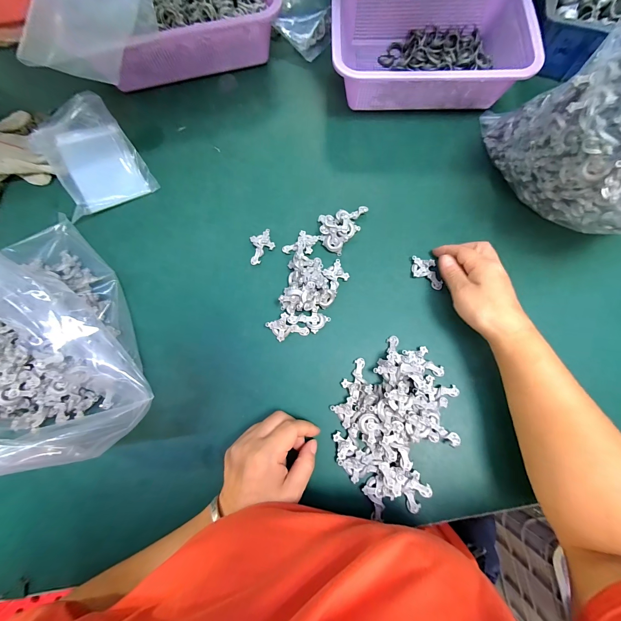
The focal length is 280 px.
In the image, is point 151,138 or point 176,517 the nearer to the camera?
point 176,517

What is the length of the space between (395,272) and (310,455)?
238 mm

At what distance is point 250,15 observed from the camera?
1.246 ft

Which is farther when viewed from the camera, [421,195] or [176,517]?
[421,195]

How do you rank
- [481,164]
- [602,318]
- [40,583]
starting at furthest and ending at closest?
[481,164] → [602,318] → [40,583]

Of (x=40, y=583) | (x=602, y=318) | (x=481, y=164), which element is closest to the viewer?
(x=40, y=583)

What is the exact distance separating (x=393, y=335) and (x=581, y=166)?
0.789 ft

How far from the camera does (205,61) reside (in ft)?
1.358

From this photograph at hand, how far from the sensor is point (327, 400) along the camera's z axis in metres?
0.322

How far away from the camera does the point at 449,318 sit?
343mm

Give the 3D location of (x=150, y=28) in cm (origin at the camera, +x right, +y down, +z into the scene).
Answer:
(-21.5, -38.0, 37.4)

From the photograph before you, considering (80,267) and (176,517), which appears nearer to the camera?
(176,517)

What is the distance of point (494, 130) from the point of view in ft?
1.289

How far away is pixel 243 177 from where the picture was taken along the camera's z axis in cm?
40.2

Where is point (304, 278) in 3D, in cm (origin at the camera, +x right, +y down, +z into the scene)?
(-0.7, -4.0, 34.3)

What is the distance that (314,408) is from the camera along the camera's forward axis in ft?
1.054

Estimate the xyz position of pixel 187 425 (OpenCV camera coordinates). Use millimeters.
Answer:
(-141, 132, 319)

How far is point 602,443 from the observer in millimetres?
225

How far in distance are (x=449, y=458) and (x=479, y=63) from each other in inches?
21.41

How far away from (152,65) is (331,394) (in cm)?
51.5

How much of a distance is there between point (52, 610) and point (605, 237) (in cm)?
67.3

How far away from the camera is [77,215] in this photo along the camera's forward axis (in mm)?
382

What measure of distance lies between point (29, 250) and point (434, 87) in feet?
1.949
